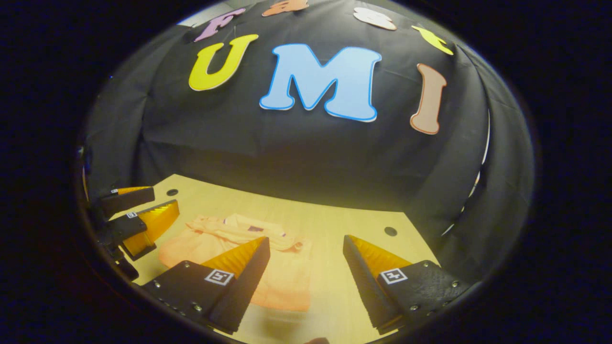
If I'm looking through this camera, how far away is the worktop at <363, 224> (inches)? 18.6 in
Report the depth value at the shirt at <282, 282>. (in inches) 9.5 in
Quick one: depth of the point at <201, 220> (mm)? 346 mm
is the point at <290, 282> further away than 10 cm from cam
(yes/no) yes
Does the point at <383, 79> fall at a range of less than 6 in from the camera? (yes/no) no
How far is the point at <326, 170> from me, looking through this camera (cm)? 49.1 cm
